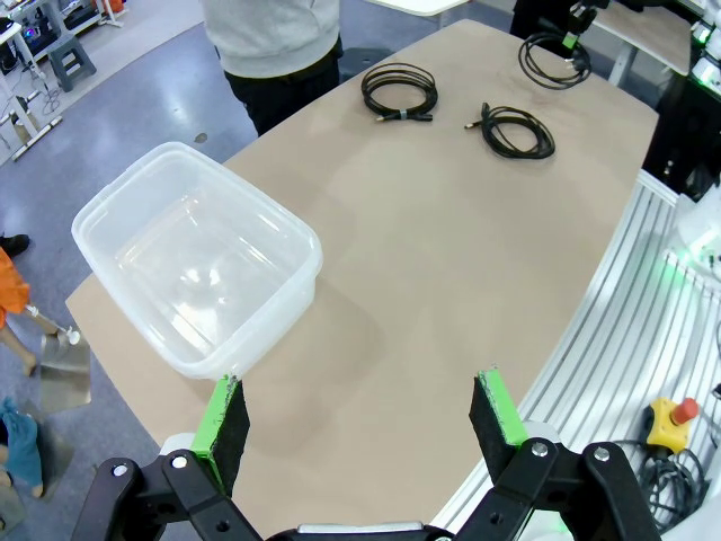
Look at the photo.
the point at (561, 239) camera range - 23in
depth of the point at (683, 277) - 28in
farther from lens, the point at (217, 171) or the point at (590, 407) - the point at (590, 407)
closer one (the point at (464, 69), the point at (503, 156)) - the point at (503, 156)
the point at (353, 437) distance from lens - 17in
